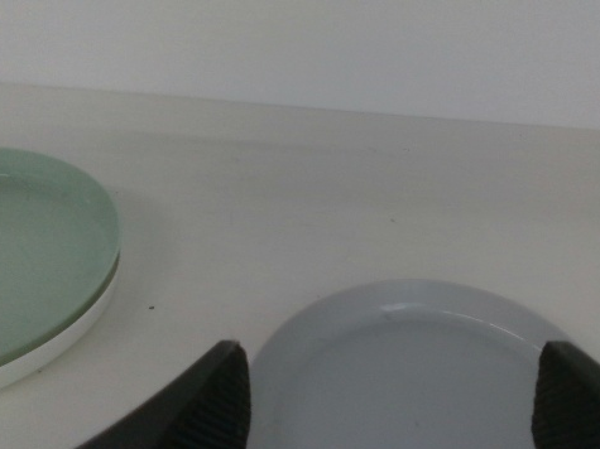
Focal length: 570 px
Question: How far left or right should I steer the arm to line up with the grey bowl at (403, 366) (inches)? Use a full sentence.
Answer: Relative to the jaws, the side-to-side position of the grey bowl at (403, 366) is 0.6 in right.

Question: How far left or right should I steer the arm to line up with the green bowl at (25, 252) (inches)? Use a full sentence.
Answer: Relative to the jaws, the side-to-side position of the green bowl at (25, 252) is 9.3 in left.

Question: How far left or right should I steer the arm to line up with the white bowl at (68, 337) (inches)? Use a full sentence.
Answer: Relative to the jaws, the side-to-side position of the white bowl at (68, 337) is 6.6 in left.

